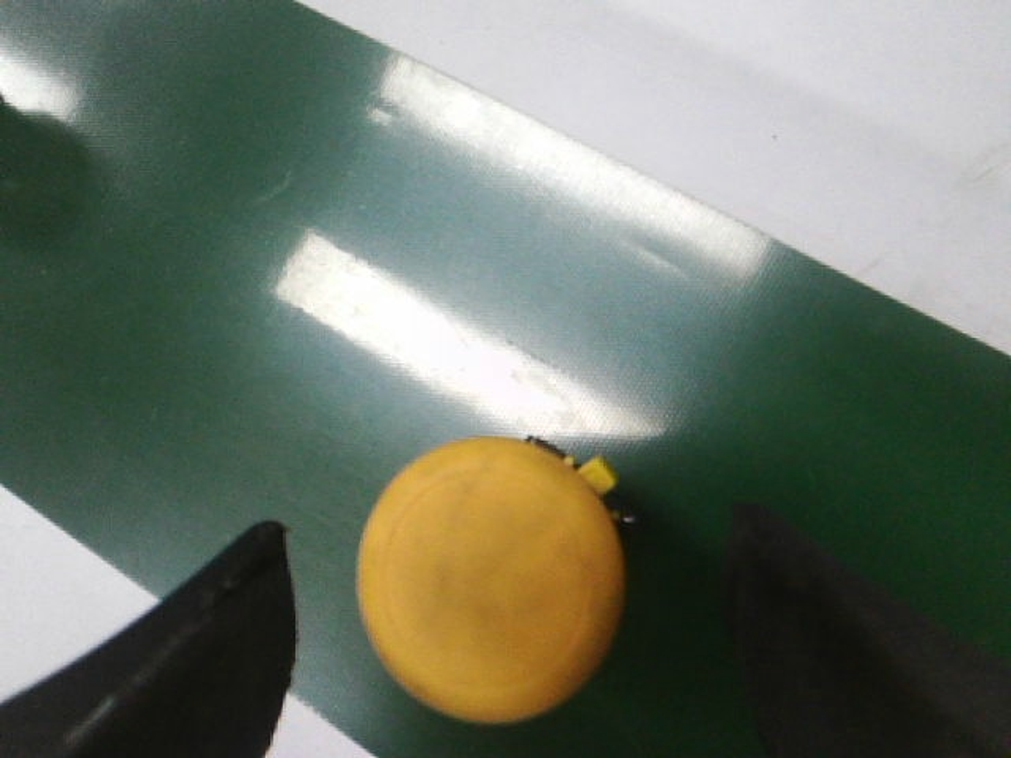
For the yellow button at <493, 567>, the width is 43 mm.
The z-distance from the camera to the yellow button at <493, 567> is 120 mm.
